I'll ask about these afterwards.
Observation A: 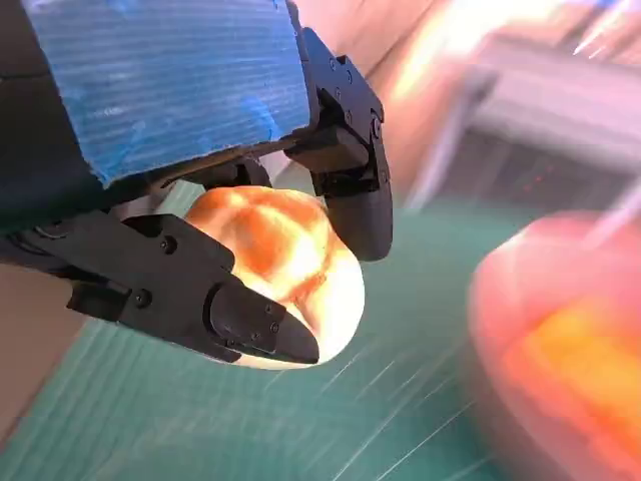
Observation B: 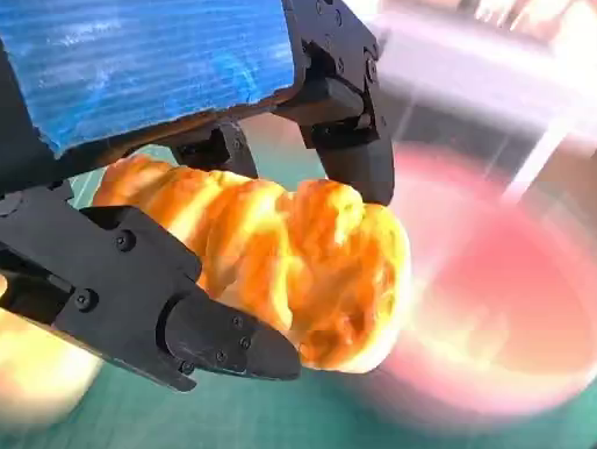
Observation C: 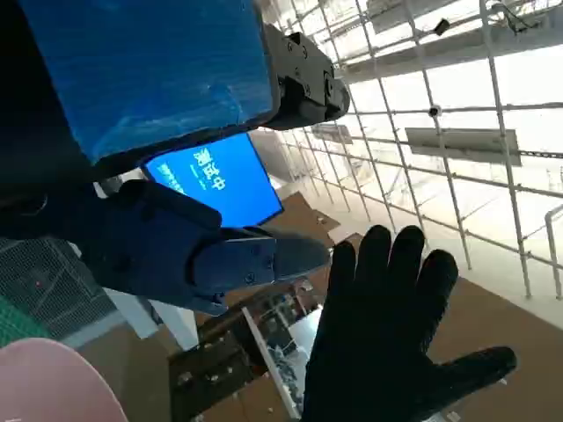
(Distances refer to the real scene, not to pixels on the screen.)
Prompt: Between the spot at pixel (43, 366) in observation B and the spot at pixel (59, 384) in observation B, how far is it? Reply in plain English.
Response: Taking depth into account, the spot at pixel (59, 384) in observation B and the spot at pixel (43, 366) in observation B are 1.3 centimeters apart.

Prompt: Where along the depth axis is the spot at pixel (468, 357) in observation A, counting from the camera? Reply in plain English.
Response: Relative to the camera, the spot at pixel (468, 357) in observation A sits at a depth of 30.4 centimeters.

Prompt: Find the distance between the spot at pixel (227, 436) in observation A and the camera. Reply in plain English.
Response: Seen from the camera, the spot at pixel (227, 436) in observation A lies at a depth of 23.2 centimeters.

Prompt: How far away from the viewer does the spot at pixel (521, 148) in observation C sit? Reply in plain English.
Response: The spot at pixel (521, 148) in observation C appears at a camera distance of 262.8 centimeters.

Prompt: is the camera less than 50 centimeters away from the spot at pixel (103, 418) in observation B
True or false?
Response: True.

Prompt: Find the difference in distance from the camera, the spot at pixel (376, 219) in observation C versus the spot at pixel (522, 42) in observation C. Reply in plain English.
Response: The depth of the spot at pixel (376, 219) in observation C exceeds that of the spot at pixel (522, 42) in observation C by 272.8 centimeters.

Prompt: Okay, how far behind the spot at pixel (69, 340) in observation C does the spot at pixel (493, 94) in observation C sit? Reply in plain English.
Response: From the viewpoint, the spot at pixel (493, 94) in observation C is farther than the spot at pixel (69, 340) in observation C by approximately 167.6 centimeters.

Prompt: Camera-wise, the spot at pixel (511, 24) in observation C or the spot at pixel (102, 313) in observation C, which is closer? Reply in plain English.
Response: Weighing the spot at pixel (511, 24) in observation C against the spot at pixel (102, 313) in observation C for camera distance, the nearer is the spot at pixel (102, 313) in observation C.

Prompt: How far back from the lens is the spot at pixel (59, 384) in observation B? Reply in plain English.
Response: Measured from the camera, the spot at pixel (59, 384) in observation B is 24.0 centimeters away.

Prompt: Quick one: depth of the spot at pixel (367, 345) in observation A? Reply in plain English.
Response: The range from the camera to the spot at pixel (367, 345) in observation A is 29.7 centimeters.

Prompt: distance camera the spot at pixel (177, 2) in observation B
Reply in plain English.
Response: The range from the camera to the spot at pixel (177, 2) in observation B is 6.5 centimeters.

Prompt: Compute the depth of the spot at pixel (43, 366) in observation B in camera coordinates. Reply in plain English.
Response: The spot at pixel (43, 366) in observation B sits 23.5 centimeters from the camera.

